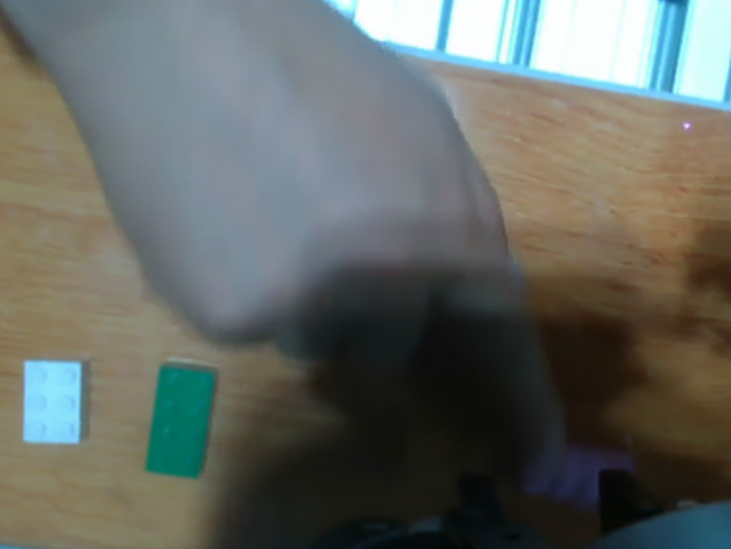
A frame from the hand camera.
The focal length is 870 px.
the small pink block at (578,472)–point (132,499) distance (centimeters): 13.9
the small pink block at (578,472) distance from viewpoint (centimeters): 27.5
point (132,499) distance to camera (centimeters): 27.3
measured depth of point (681,90) (centimeters): 27.0
3D distance between point (404,208) and point (681,90) (centimeters): 11.8
more remote of point (280,493) and point (404,208): point (280,493)
